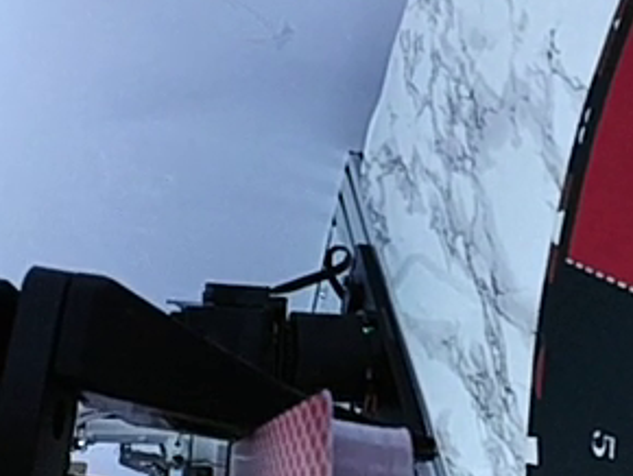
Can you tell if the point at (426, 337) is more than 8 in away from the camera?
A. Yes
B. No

A.

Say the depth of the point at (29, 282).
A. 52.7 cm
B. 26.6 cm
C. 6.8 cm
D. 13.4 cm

D.

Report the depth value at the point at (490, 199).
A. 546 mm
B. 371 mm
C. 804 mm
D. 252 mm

B.

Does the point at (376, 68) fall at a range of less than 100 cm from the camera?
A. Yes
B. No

A.

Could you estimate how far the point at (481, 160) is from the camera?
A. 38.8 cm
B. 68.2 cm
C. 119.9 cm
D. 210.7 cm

A.

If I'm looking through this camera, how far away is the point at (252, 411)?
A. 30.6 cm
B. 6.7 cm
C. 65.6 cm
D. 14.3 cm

D.

